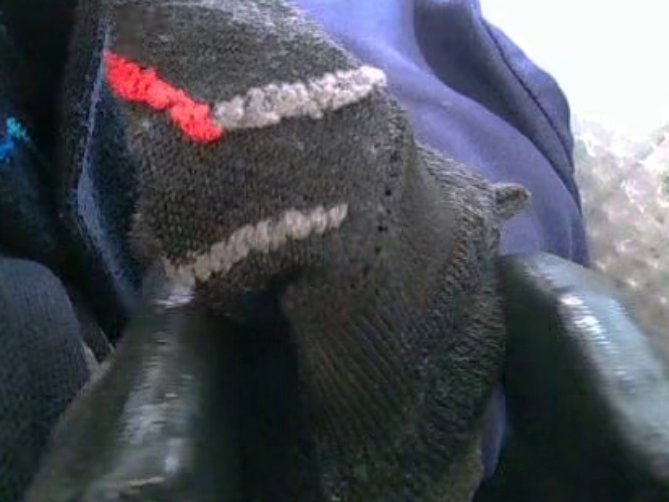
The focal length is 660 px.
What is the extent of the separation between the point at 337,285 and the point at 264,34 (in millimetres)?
29

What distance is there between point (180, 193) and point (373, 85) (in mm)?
25

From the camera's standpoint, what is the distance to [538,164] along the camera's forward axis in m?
0.194

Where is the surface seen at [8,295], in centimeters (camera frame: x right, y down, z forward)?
(-4.6, 0.6, 9.1)

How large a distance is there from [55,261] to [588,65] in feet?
0.537

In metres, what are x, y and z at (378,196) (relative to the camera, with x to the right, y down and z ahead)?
(0.005, -0.006, 0.071)

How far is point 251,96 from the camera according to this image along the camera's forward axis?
0.221ft

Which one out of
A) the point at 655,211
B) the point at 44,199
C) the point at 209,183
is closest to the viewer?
the point at 209,183

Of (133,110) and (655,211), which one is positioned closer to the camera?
(133,110)

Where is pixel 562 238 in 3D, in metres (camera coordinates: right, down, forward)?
(0.063, -0.004, 0.187)

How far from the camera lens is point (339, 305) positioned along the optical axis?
0.069 metres

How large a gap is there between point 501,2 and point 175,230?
0.198 meters

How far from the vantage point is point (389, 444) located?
7.5 centimetres

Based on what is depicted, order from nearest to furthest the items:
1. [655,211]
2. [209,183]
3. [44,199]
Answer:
[209,183] < [44,199] < [655,211]

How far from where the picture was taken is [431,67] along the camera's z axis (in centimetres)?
23.3

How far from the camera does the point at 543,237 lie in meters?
0.185

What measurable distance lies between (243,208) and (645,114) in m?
0.155

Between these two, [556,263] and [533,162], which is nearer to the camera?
[556,263]

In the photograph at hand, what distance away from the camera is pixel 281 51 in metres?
0.070

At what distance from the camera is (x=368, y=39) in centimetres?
22.8

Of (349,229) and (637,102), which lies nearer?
(349,229)

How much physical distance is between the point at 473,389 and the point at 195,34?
0.052 metres

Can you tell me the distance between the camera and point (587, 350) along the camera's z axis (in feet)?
0.228
